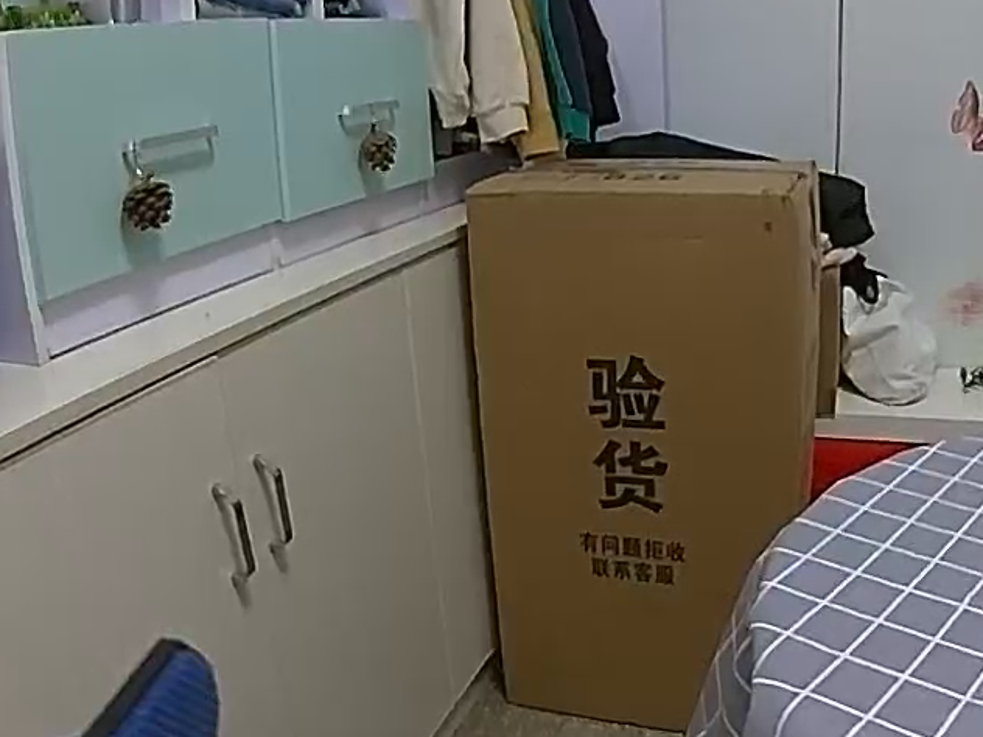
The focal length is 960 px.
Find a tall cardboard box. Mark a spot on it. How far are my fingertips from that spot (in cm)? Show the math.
Where the fingertips would meet: pixel (596, 623), depth ≈ 13.1 cm
Tall cardboard box: pixel (638, 300), depth ≈ 121.1 cm
Forward = object depth - fingertip depth = 121.1 - 13.1 = 108.0 cm
Right of the fingertips ≈ 5.1 cm
Down from the fingertips ≈ -12.7 cm
Total distance = √(forward² + right² + down²) = √(108.0² + 5.1² + (-12.7)²) = 108.9 cm
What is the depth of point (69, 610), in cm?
64.7
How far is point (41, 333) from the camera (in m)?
0.735
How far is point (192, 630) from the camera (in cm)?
79.4
